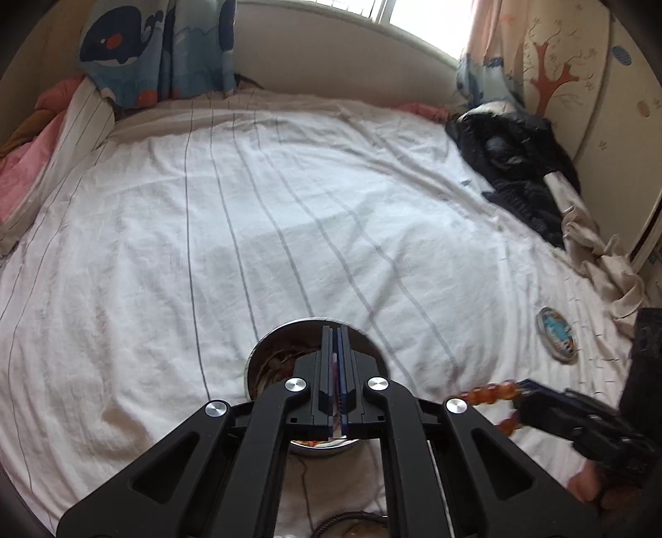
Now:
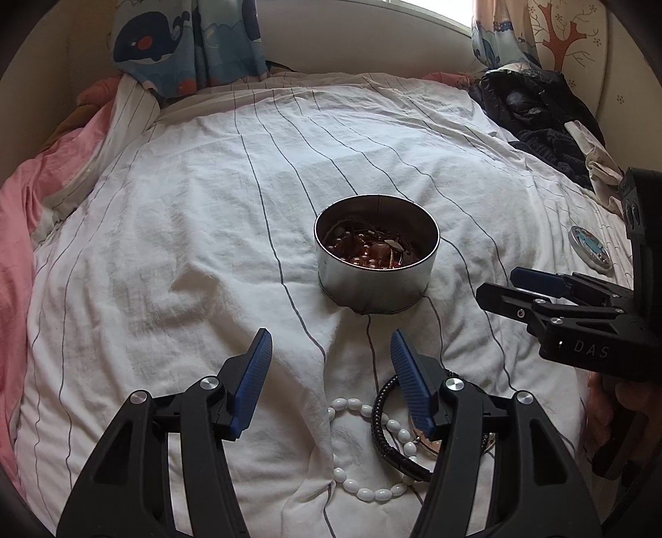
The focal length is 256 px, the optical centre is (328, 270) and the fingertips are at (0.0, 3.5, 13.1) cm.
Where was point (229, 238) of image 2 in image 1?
[153, 358]
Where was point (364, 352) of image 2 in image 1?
[299, 502]
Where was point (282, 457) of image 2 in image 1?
out of view
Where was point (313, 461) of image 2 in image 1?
out of view
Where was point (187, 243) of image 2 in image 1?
[110, 364]
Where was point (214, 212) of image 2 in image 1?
[139, 310]
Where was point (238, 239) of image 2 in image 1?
[163, 361]
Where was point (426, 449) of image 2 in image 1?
out of view
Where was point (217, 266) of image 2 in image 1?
[143, 401]
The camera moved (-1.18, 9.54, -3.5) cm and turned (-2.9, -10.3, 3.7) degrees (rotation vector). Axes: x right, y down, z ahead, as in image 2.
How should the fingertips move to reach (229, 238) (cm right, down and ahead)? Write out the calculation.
Match in image 1: (153, 358)
Lens distortion: too large to triangulate
Depth ≈ 21.5 cm
Right of the camera ≈ -8.9 cm
Down from the camera ≈ -2.8 cm
Offset = (right, down, depth) − fingertips = (-8.9, -2.8, 21.5) − (0.0, 3.5, 13.1) = (-8.9, -6.3, 8.4) cm
Would the fingertips close on that exact spot? no
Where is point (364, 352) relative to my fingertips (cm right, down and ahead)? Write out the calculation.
Match in image 1: (299, 502)
Lens distortion: too large to triangulate
Depth ≈ 16.2 cm
Right of the camera ≈ 2.4 cm
Down from the camera ≈ 5.5 cm
Offset = (right, down, depth) − fingertips = (2.4, 5.5, 16.2) − (0.0, 3.5, 13.1) = (2.4, 2.0, 3.1) cm
Would the fingertips close on that exact spot? no
